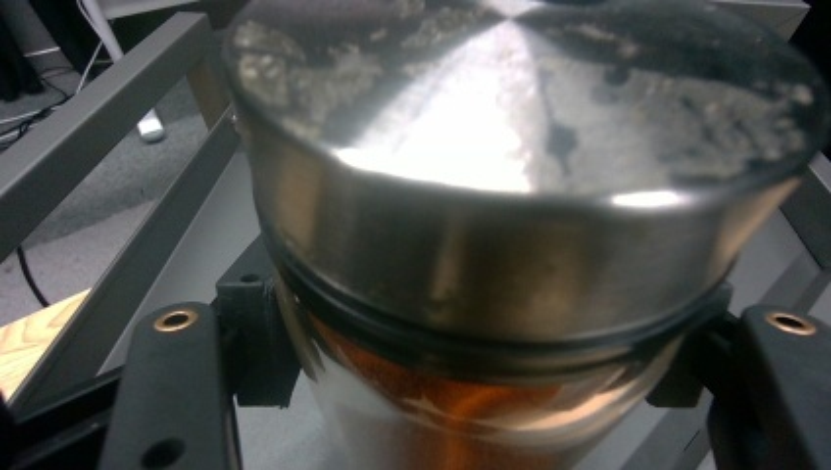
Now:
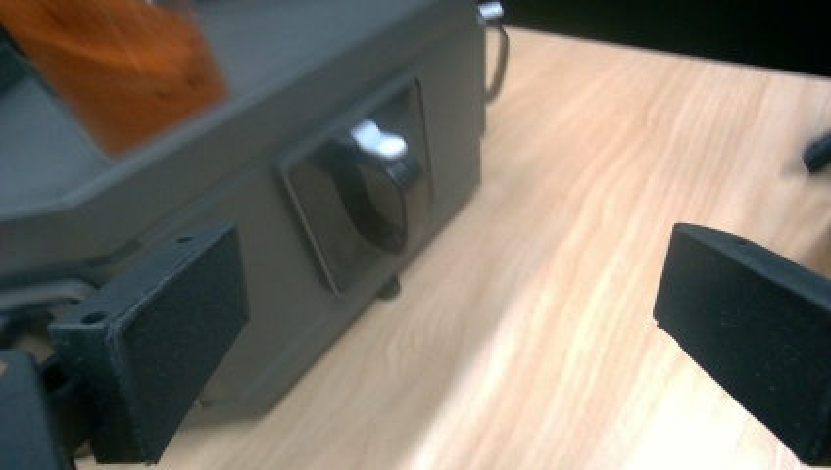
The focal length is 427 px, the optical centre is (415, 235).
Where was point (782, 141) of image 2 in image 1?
out of view
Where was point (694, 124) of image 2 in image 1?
out of view
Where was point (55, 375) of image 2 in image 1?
on the gripper
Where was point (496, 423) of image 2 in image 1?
out of view
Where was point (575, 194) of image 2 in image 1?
out of view
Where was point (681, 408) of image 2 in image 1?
out of view
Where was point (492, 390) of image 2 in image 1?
out of view
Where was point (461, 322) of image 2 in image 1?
out of view
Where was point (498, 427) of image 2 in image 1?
out of view
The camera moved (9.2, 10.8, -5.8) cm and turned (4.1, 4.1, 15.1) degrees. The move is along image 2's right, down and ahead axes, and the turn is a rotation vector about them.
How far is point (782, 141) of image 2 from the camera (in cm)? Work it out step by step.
Match in image 1: out of view, so can't triangulate
Depth ≈ 28.8 cm
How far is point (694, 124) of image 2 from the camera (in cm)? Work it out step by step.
Match in image 1: out of view, so can't triangulate
Depth ≈ 31.2 cm
